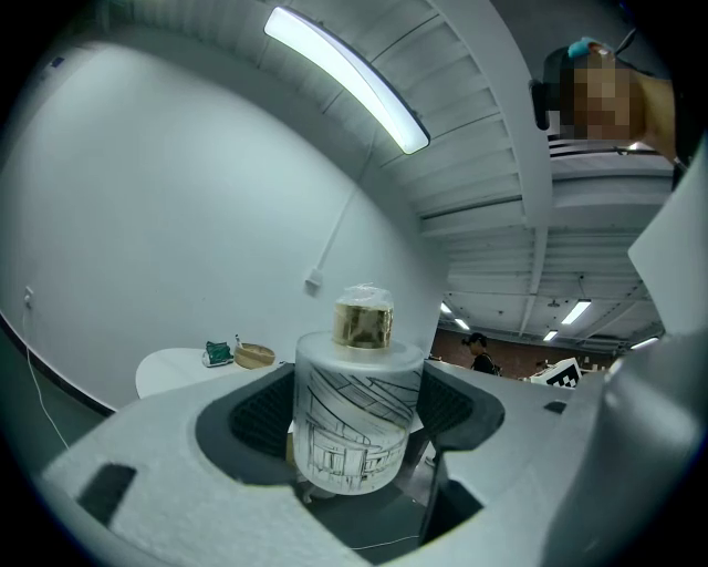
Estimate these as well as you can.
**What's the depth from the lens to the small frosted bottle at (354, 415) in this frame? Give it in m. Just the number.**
0.06

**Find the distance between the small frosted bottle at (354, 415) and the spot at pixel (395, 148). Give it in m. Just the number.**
1.72

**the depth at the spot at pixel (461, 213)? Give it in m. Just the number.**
1.49

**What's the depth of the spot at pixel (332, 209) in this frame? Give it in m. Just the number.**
1.12

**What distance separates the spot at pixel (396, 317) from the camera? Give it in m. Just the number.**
1.54

